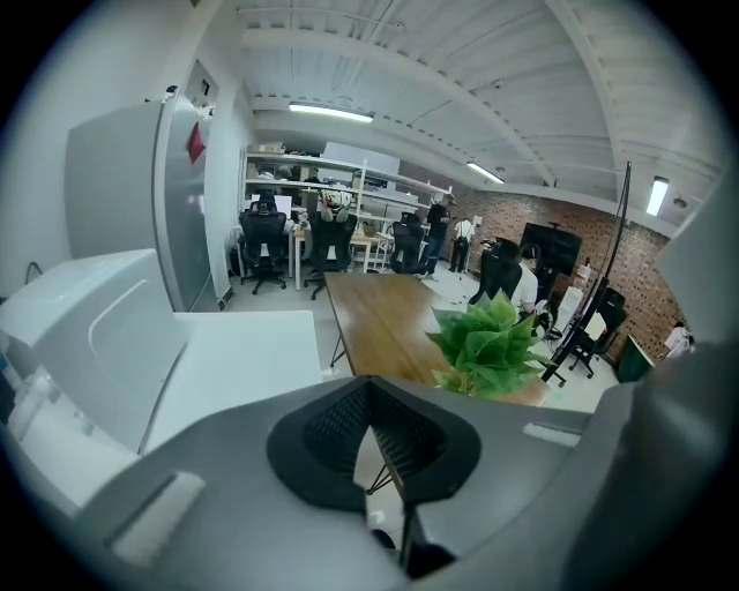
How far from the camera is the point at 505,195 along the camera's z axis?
3633 millimetres

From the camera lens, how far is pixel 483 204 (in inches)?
168.31

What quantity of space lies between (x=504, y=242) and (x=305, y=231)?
6.353ft

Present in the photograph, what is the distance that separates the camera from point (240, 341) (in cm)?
38.0

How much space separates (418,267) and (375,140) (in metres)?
2.76

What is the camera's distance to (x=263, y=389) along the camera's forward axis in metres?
0.29

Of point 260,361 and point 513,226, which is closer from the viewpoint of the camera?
point 260,361

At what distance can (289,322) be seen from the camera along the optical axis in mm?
484

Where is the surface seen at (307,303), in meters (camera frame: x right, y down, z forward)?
(-0.728, 0.115, 1.971)

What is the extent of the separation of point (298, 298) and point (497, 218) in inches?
204.48

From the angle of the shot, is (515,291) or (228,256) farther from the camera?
(228,256)

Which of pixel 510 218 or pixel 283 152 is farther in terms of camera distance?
pixel 510 218

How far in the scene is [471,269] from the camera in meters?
4.71

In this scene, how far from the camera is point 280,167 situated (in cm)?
257.2

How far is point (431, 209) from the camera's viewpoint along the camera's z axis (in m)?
2.97

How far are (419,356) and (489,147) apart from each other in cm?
428.1

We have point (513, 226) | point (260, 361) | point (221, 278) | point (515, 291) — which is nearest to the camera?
point (260, 361)

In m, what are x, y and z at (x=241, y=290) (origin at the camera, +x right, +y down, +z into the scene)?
(-1.633, -0.037, 1.936)

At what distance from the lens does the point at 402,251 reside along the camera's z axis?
226.3 centimetres

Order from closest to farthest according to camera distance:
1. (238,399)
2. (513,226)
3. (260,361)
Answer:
(238,399) < (260,361) < (513,226)

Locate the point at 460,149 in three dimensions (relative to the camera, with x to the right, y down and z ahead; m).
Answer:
(1.997, -3.196, 2.960)

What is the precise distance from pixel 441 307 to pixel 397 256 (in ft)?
5.42

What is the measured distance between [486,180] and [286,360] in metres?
6.25
